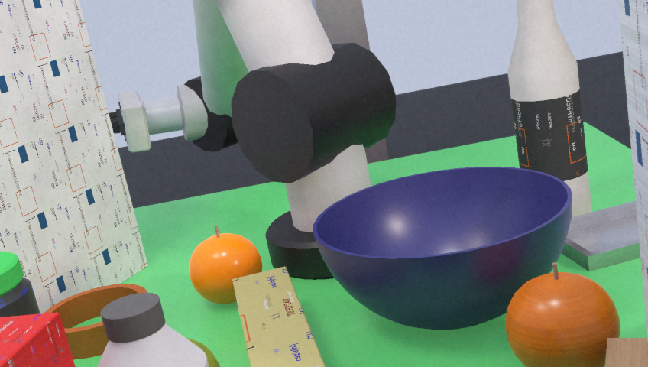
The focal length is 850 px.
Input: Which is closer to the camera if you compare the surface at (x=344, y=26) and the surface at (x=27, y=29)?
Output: the surface at (x=27, y=29)
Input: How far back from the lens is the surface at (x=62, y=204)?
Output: around 76.4 cm
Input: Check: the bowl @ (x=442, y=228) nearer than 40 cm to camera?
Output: no
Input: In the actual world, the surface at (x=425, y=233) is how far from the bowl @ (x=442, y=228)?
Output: around 1.5 cm
